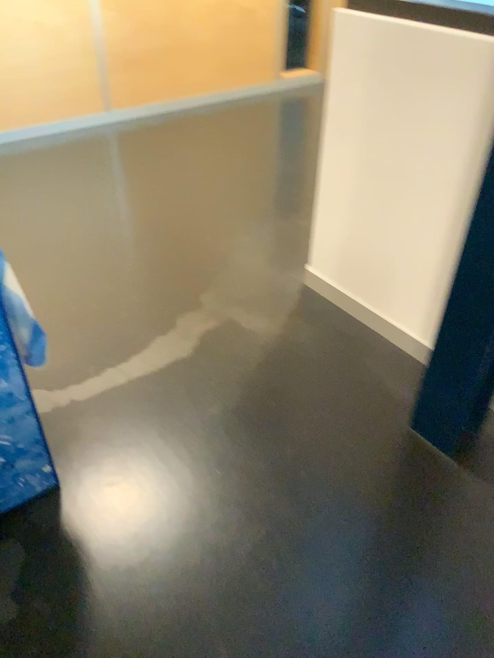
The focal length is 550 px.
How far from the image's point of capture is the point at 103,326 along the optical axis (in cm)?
217

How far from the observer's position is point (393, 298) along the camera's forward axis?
2.05 metres

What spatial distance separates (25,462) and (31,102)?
310 cm

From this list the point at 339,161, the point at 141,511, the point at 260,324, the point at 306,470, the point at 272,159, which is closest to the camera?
the point at 141,511

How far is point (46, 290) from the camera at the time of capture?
237 centimetres

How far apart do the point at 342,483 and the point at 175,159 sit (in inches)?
107

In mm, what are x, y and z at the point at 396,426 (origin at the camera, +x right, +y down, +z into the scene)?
(488, 341, 1775)

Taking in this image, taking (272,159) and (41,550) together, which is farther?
(272,159)

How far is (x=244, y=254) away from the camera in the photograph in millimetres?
2668

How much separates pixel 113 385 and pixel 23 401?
58 cm

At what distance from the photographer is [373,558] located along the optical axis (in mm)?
1407

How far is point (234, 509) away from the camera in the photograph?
1521 millimetres

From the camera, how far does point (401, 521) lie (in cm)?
149

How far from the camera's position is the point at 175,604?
130 centimetres

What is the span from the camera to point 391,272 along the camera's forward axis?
6.62 ft

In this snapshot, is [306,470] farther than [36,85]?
No

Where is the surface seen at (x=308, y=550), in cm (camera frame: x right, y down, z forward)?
(16, 59, 142)

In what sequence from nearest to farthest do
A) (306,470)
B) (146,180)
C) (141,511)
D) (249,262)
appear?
1. (141,511)
2. (306,470)
3. (249,262)
4. (146,180)

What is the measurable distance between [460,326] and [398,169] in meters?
0.64

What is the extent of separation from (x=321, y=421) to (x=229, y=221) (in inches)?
59.0

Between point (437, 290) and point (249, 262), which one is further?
point (249, 262)

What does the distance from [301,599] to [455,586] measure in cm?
39

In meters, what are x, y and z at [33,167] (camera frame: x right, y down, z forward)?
(-1.39, -1.01, 3.56)
